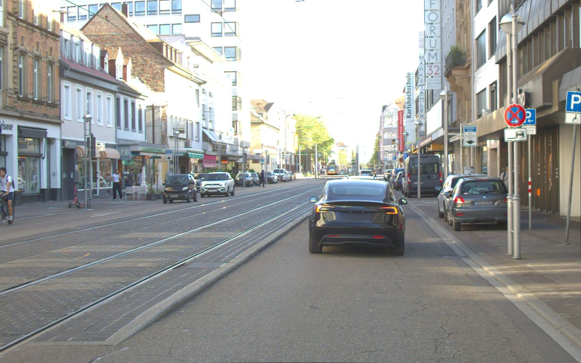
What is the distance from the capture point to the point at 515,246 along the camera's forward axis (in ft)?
73.2

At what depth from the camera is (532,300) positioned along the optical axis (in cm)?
1315

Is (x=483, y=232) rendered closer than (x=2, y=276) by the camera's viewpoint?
No

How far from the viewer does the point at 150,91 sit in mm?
78506

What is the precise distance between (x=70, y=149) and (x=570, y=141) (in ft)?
104

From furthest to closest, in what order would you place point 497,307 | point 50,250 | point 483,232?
point 483,232 > point 50,250 > point 497,307

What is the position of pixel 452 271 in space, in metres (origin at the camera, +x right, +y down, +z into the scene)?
(2.72, 1.55, 17.21)

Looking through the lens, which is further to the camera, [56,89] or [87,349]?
[56,89]

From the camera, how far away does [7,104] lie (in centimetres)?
4714

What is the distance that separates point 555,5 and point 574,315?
25.3 meters

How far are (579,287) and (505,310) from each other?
8.42 feet

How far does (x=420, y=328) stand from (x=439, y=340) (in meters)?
0.73

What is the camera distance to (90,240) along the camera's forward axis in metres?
23.7

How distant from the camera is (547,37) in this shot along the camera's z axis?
37.6 m

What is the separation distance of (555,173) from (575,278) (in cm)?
2123

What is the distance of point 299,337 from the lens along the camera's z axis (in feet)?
32.4

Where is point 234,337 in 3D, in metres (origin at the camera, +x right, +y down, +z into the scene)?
(-0.52, 1.51, 9.89)

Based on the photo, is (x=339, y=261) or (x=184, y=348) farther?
(x=339, y=261)

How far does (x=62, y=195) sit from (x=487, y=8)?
26.3 m

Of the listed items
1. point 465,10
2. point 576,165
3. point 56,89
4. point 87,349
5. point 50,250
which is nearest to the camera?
point 87,349

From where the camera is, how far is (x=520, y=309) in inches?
491

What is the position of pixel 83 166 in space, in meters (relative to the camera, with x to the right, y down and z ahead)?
(-11.84, -0.66, 59.94)

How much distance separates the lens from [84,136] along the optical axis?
197 feet
